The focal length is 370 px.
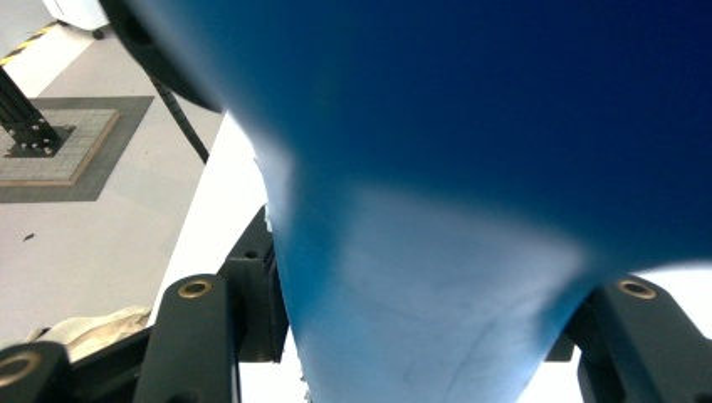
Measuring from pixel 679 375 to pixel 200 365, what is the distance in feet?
0.223

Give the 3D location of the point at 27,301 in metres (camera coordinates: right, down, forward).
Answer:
(-0.943, 0.286, 1.044)

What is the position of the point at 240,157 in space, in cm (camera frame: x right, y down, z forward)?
(-11.0, -4.4, 35.2)

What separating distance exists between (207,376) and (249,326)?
0.027 meters

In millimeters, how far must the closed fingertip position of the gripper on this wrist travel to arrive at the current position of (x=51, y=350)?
81

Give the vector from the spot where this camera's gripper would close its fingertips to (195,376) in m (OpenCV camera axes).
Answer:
(-0.031, 0.016, -0.061)

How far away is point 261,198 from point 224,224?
38 mm

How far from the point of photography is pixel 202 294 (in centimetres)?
6.8

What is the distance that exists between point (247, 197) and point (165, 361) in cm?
27.5

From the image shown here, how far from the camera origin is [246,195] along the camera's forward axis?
1.050ft

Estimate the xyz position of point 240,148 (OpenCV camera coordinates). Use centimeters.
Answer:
(-11.2, -5.3, 36.1)

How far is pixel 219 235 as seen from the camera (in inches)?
11.51

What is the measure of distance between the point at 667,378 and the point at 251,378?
0.220 meters

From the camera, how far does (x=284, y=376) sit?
0.223 metres

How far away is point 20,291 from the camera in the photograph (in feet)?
3.491

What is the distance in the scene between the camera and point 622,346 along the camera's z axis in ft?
0.192

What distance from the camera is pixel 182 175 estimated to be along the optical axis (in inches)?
53.35

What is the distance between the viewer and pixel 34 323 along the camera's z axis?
1002 millimetres

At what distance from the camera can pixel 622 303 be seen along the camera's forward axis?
2.59 inches

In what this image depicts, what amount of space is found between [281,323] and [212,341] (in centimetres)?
2.5
